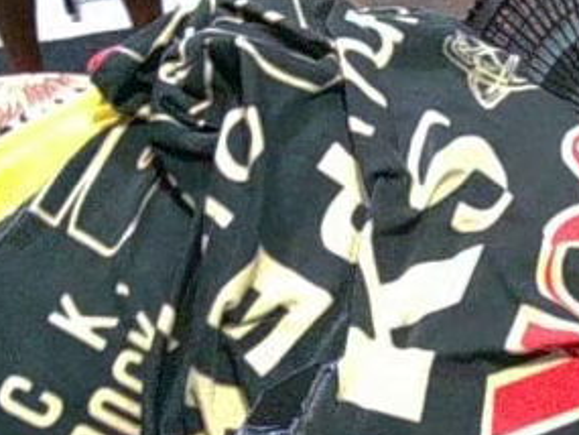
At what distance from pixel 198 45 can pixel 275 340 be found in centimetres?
11.3

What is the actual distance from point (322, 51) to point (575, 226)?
0.361 feet

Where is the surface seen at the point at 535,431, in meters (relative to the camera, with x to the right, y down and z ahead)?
(0.073, 0.063, 0.238)

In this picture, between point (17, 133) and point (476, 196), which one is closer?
point (476, 196)

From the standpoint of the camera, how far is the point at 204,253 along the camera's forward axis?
273 mm

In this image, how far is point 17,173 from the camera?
0.32 m

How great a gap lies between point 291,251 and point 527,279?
0.07 meters

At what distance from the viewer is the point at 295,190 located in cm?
27.5

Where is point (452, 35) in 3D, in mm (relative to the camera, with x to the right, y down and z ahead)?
(68, -75, 349)

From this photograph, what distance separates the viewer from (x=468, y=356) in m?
0.24

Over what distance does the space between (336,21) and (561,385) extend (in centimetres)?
15.5

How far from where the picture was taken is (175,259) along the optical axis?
288 mm

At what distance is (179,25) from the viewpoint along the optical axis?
1.063 ft

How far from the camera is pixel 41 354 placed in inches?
11.22

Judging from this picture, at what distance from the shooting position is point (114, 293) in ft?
0.95

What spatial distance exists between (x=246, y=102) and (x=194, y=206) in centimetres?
4.1

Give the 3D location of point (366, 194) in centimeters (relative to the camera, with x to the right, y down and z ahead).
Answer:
(2.6, -0.7, 27.5)

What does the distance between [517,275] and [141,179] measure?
0.14 m

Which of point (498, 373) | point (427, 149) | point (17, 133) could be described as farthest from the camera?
point (17, 133)

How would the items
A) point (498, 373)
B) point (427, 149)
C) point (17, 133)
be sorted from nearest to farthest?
point (498, 373), point (427, 149), point (17, 133)

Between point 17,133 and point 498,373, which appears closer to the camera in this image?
point 498,373

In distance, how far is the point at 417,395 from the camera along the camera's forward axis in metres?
0.24
